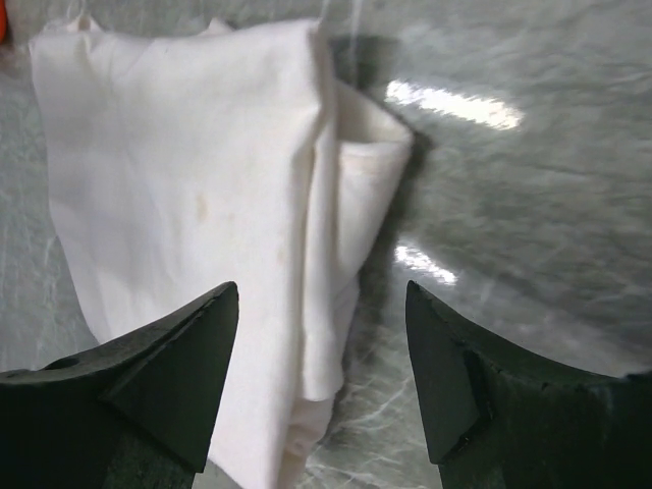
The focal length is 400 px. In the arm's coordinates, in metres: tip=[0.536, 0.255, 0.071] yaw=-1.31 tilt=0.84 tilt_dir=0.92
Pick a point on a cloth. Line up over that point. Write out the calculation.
Cloth: pixel (214, 158)
Where the gripper would land: (368, 268)
Gap right in the image ≈ -0.080 m
Gap up in the image ≈ 0.047 m
Image right, in the arm's axes = (cos(yaw), sin(yaw)) = (cos(-1.31), sin(-1.31)) = (0.258, -0.966)
Image up, in the arm's axes = (-sin(yaw), cos(yaw)) = (0.966, 0.258)
Move = gap right × image right + gap up × image up = -0.080 × (0.258, -0.966) + 0.047 × (0.966, 0.258) = (0.025, 0.089) m
New position = tip + move = (0.536, 0.255) + (0.025, 0.089) = (0.561, 0.344) m
Length of the move = √(0.025² + 0.089²) = 0.092 m
Lined up before moving (within 0.02 m)? 0.092 ≥ 0.02, so no
